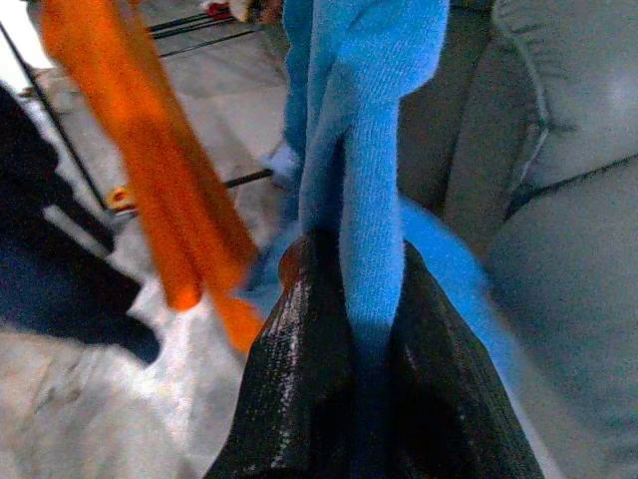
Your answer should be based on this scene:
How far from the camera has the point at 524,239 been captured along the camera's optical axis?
490mm

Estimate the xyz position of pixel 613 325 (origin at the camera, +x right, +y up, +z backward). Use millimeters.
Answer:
(295, -90, -401)

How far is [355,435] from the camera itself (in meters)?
0.063

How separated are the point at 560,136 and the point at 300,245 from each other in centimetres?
42.0

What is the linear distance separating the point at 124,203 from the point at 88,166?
0.847 feet

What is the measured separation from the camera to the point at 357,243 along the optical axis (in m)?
0.064

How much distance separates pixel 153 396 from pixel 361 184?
2.645 feet

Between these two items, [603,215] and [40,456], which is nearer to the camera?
[603,215]

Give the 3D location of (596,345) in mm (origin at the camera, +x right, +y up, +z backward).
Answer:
(289, -115, -417)

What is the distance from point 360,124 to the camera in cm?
6.7

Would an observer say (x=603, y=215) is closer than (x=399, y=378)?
No

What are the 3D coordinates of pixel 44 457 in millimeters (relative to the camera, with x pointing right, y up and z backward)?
(-474, -383, -697)

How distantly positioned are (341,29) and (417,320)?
55 mm

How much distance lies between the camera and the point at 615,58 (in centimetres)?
37.6

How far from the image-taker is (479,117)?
0.545 m

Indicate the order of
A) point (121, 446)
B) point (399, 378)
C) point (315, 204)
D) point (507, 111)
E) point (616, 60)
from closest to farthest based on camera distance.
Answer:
point (399, 378), point (315, 204), point (616, 60), point (507, 111), point (121, 446)

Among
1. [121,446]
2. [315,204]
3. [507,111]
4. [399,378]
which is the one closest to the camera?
[399,378]

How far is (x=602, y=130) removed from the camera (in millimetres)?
385

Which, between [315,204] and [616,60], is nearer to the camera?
[315,204]

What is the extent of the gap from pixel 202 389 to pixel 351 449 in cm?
76.0

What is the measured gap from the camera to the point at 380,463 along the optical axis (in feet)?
0.213

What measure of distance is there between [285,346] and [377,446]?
0.024 metres

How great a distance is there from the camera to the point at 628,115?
37.8 cm
